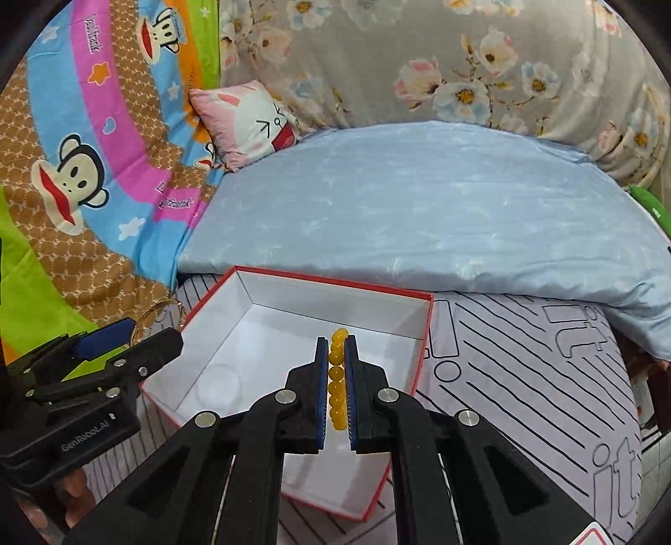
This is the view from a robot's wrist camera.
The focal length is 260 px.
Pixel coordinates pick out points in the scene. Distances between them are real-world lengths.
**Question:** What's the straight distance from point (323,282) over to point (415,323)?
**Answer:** 98 mm

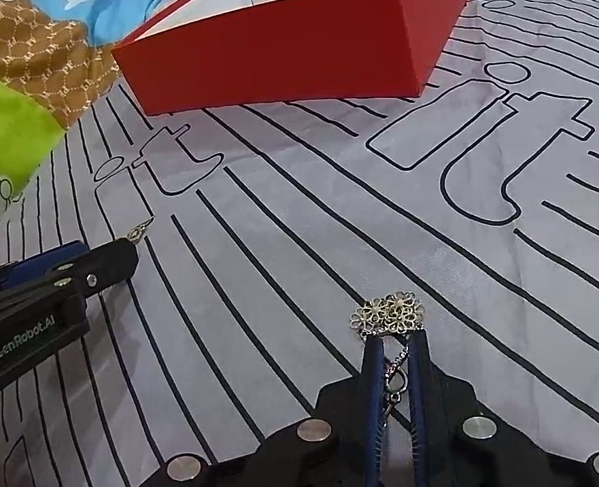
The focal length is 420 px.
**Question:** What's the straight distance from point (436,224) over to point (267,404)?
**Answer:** 88 mm

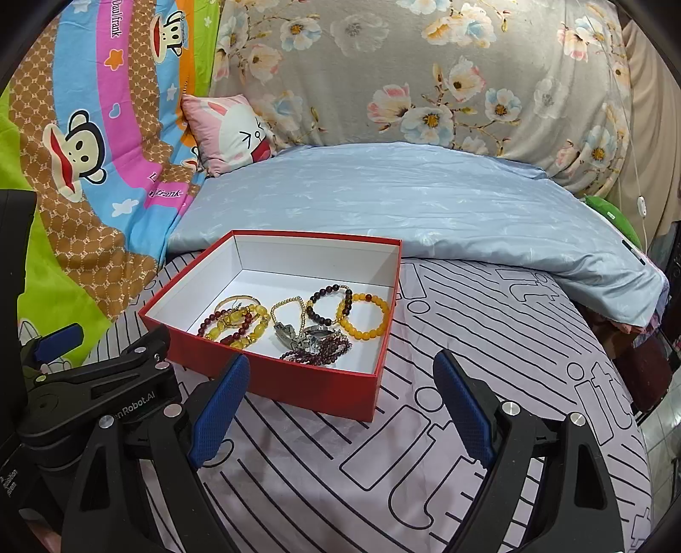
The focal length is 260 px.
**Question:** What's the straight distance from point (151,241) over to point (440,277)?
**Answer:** 490 mm

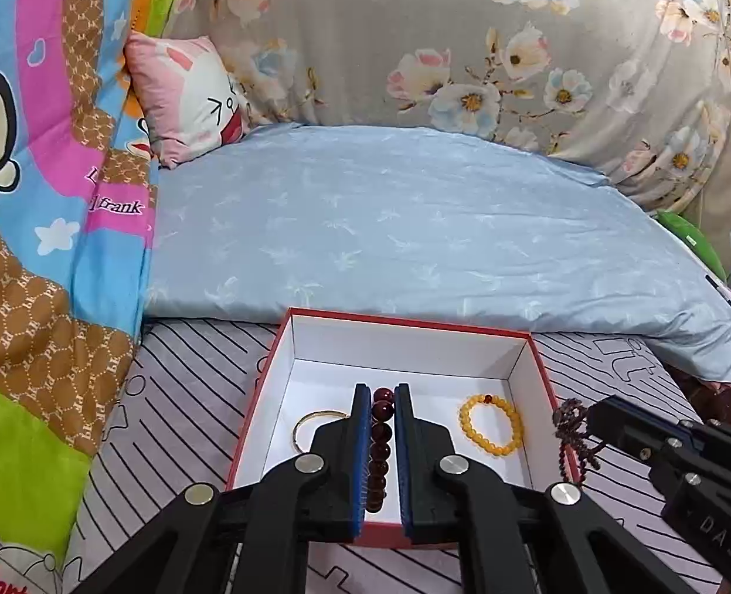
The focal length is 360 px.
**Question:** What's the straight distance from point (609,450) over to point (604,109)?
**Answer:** 1106 mm

